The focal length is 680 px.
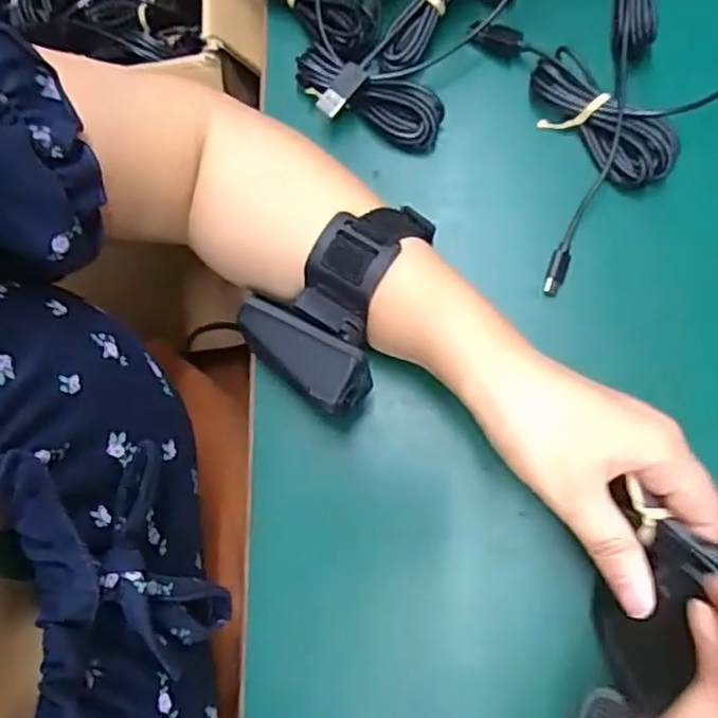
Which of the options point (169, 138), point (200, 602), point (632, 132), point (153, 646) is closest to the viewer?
point (153, 646)

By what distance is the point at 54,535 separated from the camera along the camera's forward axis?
0.220 metres

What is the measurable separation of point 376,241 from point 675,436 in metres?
0.149

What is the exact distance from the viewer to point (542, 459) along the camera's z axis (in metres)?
0.274

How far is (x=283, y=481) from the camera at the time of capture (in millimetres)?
377

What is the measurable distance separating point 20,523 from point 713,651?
0.762 feet

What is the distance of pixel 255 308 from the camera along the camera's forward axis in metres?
0.328

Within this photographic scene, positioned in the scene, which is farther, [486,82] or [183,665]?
[486,82]

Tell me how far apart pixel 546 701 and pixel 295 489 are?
0.162 m

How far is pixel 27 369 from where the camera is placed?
239 millimetres

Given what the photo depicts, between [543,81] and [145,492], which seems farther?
[543,81]

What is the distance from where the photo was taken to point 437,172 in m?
0.392

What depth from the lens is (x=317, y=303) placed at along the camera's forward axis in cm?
32.2

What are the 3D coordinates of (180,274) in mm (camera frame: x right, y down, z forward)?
(-119, -56, 454)

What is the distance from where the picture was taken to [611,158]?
36.2 cm

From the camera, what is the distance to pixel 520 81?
1.236 feet

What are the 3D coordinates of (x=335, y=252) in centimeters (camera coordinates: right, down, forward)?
(-1.1, -4.8, 30.7)

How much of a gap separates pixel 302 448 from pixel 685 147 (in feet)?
0.893

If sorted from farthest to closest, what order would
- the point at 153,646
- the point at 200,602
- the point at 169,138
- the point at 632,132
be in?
1. the point at 632,132
2. the point at 169,138
3. the point at 200,602
4. the point at 153,646

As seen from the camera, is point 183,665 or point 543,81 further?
point 543,81

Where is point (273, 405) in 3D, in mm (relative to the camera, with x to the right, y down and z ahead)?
(-46, 25, 371)

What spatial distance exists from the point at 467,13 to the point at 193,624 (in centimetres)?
35.2

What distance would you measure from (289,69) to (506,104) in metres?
0.126
